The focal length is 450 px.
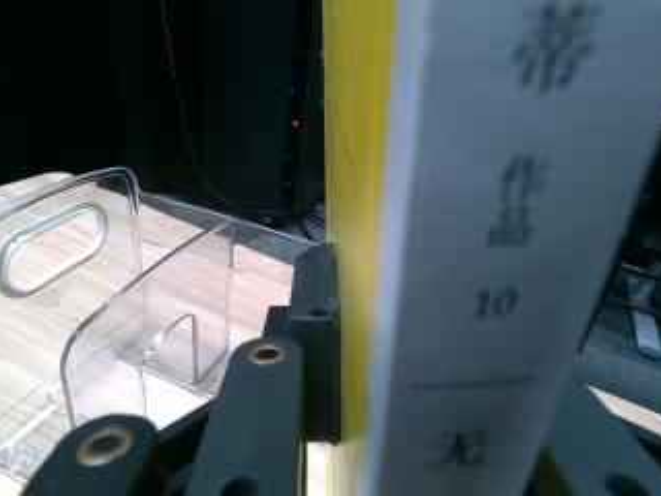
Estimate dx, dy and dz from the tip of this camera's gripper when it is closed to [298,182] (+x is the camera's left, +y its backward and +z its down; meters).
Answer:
(0.130, -1.584, -0.254)

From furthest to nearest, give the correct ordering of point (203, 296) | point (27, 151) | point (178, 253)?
point (27, 151) > point (203, 296) > point (178, 253)

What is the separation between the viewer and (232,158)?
5.309 ft

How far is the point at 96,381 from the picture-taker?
0.215m

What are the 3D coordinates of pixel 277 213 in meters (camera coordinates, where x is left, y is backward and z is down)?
(0.201, -1.712, -0.130)

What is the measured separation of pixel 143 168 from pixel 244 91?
1.429 ft

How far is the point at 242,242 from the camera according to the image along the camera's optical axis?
0.304 metres

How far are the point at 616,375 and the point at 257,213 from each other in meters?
1.301

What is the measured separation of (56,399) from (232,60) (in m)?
1.366

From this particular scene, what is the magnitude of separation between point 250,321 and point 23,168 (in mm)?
1238

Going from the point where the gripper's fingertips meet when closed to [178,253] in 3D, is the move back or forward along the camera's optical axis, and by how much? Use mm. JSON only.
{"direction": "forward", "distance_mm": 138}

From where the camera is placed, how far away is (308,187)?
1727 millimetres

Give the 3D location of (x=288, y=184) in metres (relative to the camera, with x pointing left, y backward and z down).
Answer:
(0.161, -1.710, -0.240)

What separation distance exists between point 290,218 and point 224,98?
504mm

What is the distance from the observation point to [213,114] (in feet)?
5.072

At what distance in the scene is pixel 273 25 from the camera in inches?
55.13

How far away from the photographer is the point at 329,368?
0.081 meters

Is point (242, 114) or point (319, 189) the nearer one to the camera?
point (242, 114)

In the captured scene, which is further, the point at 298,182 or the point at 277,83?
the point at 298,182

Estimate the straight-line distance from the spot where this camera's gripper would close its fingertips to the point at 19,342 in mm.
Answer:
243

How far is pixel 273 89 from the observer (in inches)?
58.90

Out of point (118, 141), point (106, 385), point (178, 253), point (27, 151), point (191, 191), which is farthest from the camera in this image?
point (191, 191)

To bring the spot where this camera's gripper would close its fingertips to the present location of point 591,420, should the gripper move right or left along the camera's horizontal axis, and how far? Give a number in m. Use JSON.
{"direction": "right", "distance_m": 0.026}

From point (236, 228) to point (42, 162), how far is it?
131.8 centimetres

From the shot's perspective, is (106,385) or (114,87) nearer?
(106,385)

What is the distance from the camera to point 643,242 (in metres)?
1.260

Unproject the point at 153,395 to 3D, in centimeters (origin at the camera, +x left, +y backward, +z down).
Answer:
(12.6, -31.8, 10.5)
